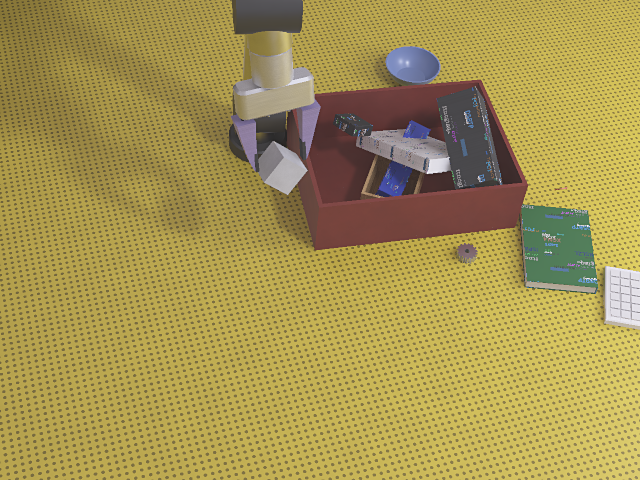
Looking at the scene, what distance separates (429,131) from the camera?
217.4 centimetres

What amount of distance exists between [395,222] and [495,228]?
0.214m

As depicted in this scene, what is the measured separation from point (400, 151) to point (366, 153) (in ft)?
0.557

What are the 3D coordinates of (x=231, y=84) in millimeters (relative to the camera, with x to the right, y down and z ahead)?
(-190, -334, 2329)

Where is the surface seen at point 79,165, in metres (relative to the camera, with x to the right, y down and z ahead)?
(-0.475, -0.147, 2.143)

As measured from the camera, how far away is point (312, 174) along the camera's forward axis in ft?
6.576

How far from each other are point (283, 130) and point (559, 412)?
758mm

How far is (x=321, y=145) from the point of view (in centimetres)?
222.3

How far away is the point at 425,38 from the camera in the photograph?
97.52 inches

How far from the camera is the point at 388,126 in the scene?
2.251m

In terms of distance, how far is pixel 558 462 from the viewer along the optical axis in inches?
70.18

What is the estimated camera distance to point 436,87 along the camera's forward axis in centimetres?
219.3

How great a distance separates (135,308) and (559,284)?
777 millimetres

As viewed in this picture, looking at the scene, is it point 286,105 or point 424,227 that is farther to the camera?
point 424,227

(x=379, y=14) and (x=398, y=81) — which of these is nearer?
(x=398, y=81)

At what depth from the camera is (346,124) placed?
2105mm
